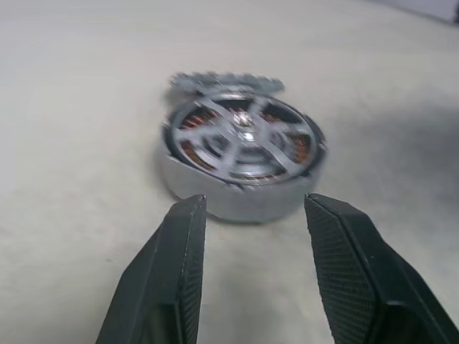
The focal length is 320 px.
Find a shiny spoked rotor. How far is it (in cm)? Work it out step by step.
Location: (245, 138)
Endpoints: (170, 137), (315, 137)
Size in the image = 315 − 170 = 145 px
Physical size ≈ 8.1 cm
Depth = focal length × physical size ÷ size in the image = 320 × 8.1 ÷ 145 = 17.9 cm
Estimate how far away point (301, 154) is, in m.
0.170
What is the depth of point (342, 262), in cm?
7.2
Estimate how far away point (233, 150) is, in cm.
16.6
